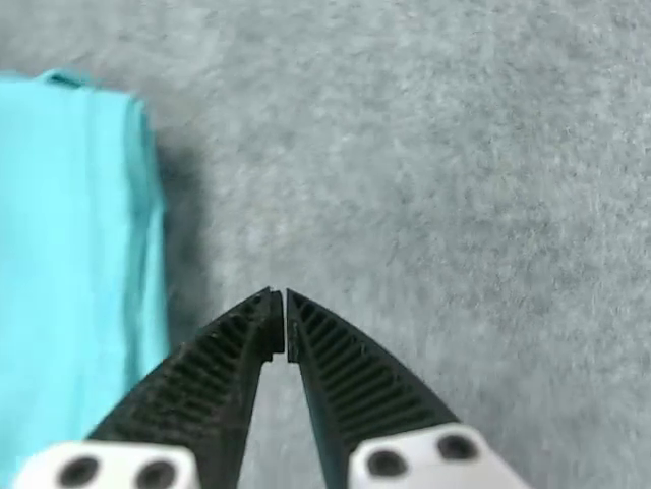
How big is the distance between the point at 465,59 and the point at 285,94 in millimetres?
85

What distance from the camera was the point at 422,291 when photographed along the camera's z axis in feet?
0.687

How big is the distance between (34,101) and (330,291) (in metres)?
0.142

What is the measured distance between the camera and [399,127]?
209 mm

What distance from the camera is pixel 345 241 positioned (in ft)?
0.674

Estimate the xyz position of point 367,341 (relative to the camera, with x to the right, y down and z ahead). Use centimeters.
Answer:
(1.1, 2.4, 11.0)

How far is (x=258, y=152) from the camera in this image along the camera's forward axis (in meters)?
0.201

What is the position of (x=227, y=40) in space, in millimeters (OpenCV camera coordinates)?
(-40, -86, 200)

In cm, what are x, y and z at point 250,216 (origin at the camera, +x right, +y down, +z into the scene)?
(-3.0, -1.0, 20.1)

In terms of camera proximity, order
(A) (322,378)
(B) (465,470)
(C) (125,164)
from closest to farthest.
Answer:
(B) (465,470) < (A) (322,378) < (C) (125,164)

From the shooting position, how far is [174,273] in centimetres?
19.7

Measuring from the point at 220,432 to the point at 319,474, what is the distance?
0.454 ft

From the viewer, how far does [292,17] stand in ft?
0.669

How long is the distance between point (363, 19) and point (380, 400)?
0.573 ft

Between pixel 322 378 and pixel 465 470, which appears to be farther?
pixel 322 378

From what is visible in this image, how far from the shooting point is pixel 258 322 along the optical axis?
4.57 inches

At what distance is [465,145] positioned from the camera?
213 millimetres

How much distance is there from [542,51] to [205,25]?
15.5 centimetres

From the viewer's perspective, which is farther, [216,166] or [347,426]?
[216,166]

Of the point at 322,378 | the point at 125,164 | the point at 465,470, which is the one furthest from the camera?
the point at 125,164

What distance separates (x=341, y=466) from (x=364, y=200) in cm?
13.9

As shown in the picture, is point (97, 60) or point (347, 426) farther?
point (97, 60)

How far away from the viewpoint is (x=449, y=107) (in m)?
0.212
